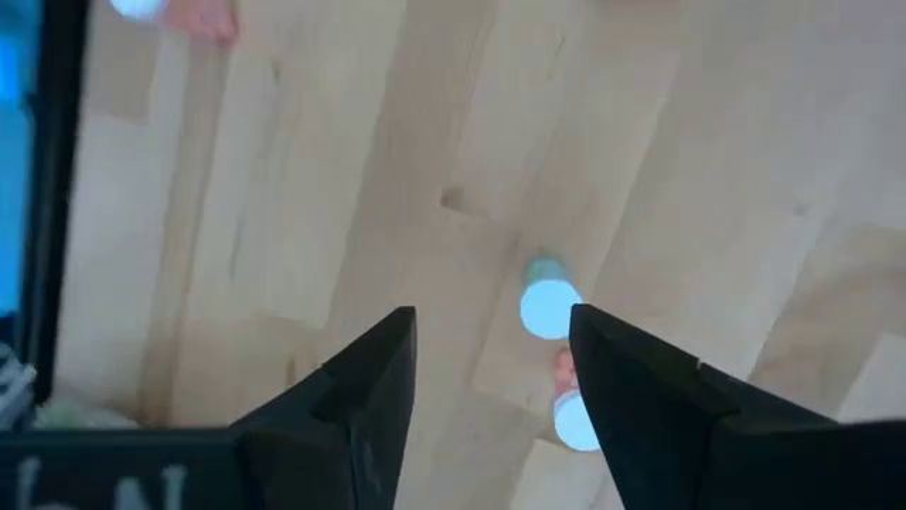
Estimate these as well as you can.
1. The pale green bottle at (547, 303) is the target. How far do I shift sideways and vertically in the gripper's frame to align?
right: 3.0 centimetres, down: 3.4 centimetres
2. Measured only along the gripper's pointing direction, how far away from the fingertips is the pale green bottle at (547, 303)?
8.0 centimetres
